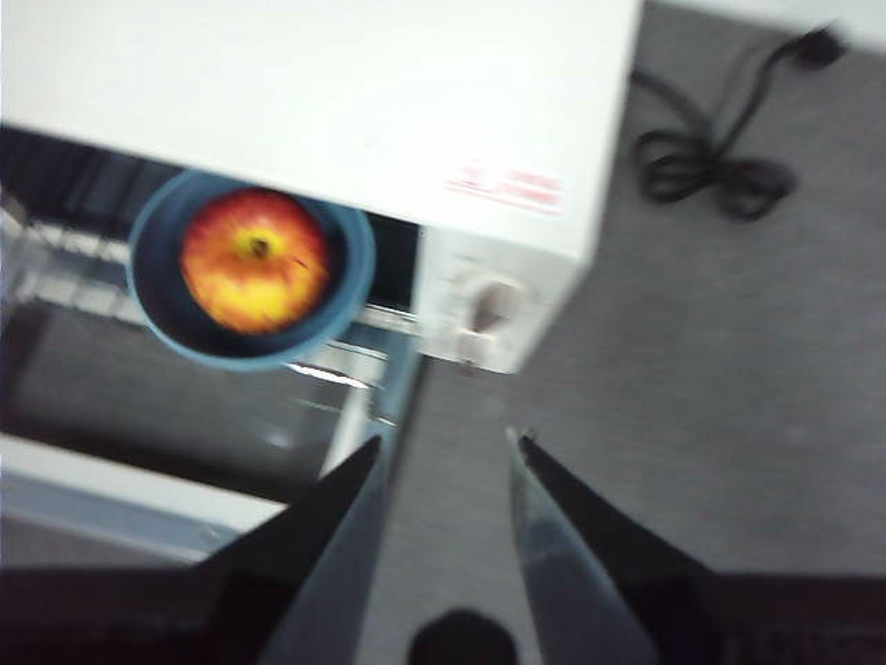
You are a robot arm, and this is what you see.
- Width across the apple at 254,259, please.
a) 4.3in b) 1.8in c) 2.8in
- c) 2.8in
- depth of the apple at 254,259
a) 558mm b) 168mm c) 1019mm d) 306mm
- d) 306mm
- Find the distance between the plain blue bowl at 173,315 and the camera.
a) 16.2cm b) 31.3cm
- b) 31.3cm
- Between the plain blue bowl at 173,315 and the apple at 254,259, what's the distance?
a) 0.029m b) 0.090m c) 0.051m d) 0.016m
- c) 0.051m
